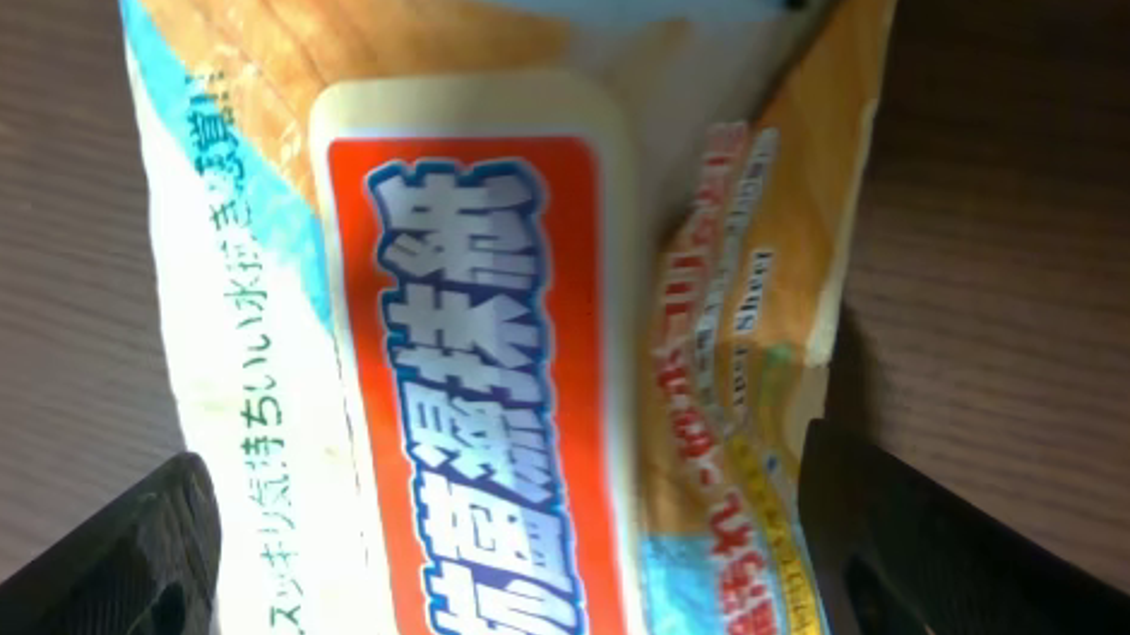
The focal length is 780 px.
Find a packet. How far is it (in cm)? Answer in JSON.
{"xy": [448, 44], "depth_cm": 9.4}
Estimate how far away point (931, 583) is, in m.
0.068
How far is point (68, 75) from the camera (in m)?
0.155
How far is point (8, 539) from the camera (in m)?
0.188
